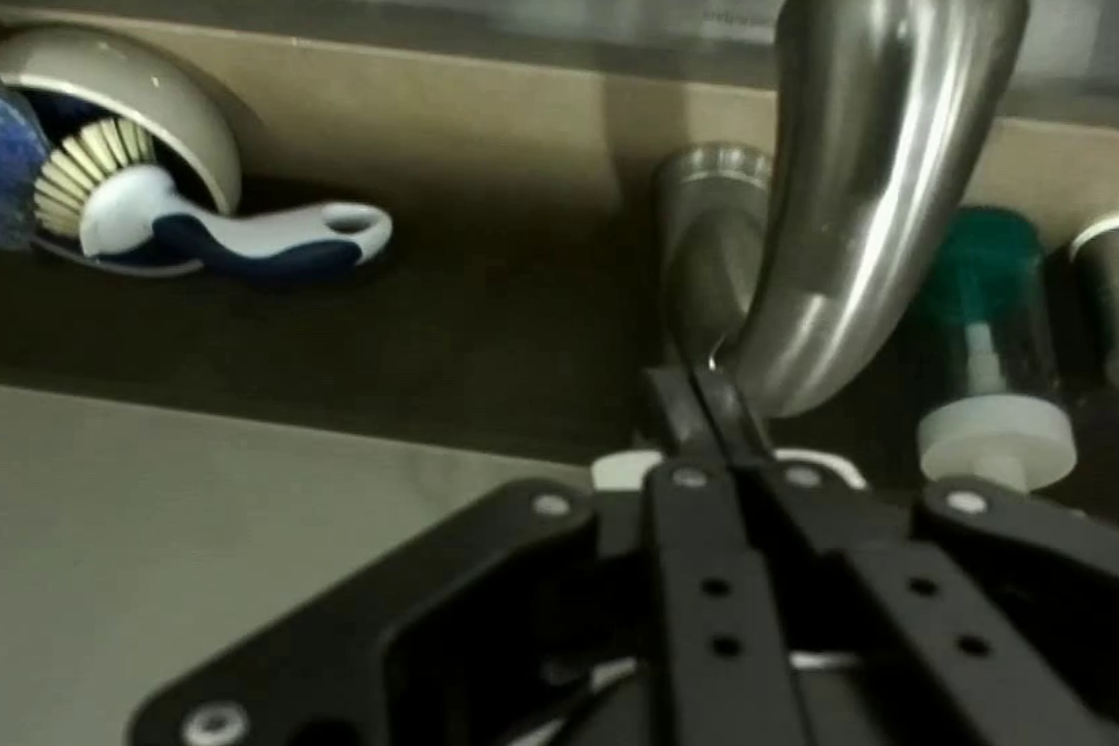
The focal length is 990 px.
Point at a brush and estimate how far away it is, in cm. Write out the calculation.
Pixel: (106, 197)
Edge pixels: (43, 164), (342, 270)
Size in the image = sqrt((342 - 43)^2 + (270 - 164)^2) = 317 px
Actual size: about 13.8 cm
Distance from the camera = focal length * actual size / size in the image = 990 * 13.8 / 317 = 43.1 cm
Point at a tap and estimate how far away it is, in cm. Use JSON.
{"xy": [799, 228], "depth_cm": 21.5}
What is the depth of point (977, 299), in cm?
44.6
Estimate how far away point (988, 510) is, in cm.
11.8
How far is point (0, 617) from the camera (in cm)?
45.5
